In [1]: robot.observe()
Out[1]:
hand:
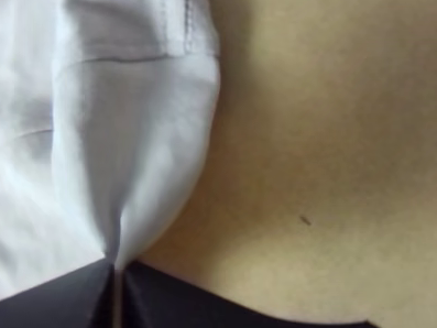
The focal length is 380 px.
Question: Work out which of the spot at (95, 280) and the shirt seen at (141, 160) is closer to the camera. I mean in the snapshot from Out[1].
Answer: The spot at (95, 280)

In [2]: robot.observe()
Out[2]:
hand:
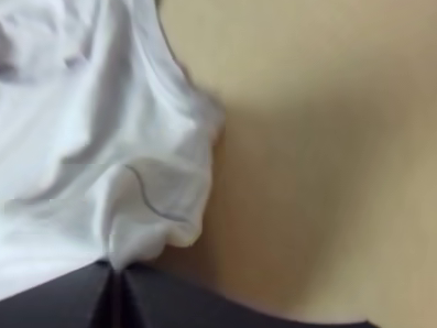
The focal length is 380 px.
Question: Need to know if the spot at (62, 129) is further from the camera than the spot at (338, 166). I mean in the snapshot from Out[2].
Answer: Yes

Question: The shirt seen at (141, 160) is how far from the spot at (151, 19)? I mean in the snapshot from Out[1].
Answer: Around 4 cm

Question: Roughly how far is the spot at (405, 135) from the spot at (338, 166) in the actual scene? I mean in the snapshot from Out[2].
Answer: Around 6 cm

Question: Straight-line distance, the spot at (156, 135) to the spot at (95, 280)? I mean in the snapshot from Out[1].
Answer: Around 4 cm

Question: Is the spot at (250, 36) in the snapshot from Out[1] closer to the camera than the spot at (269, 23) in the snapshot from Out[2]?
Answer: Yes

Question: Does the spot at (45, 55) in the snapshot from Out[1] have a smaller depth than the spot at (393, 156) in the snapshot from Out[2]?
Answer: Yes

